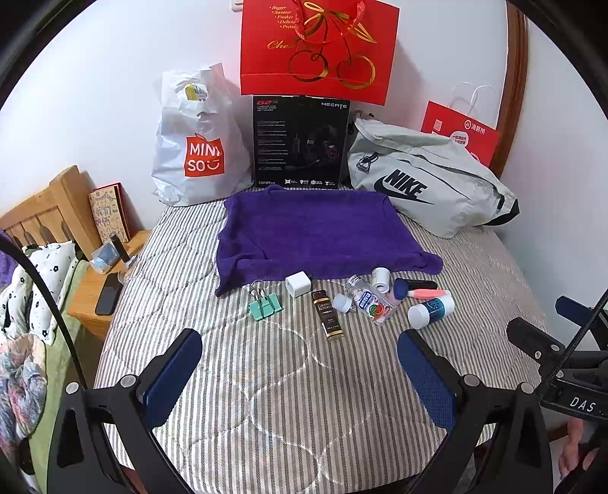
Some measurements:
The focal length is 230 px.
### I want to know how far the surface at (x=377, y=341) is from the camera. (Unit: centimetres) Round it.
29 cm

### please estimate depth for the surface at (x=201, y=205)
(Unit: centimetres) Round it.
50 cm

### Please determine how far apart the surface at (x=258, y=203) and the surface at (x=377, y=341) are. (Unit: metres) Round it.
0.35 m

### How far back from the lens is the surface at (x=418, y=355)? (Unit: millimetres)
87 mm

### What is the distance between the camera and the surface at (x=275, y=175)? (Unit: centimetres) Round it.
53 cm

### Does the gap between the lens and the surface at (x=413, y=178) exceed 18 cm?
yes

